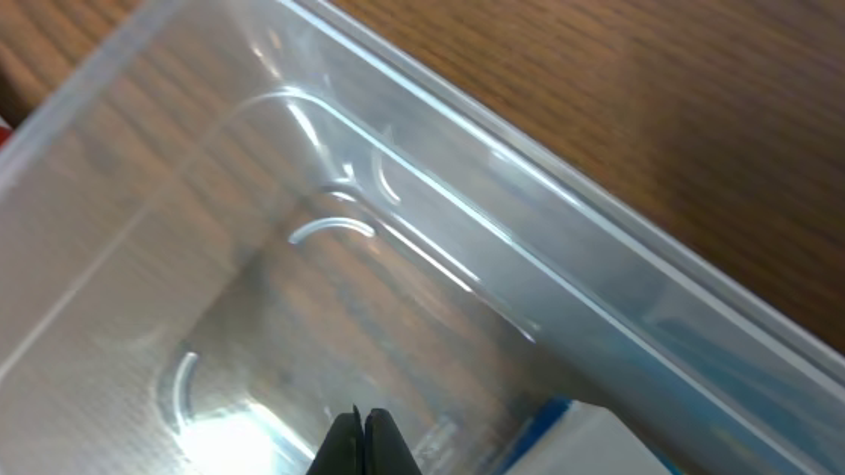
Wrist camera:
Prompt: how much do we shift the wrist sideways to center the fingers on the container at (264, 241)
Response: Left by 3.8 cm

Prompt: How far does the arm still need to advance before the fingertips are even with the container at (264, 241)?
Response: 10.3 cm

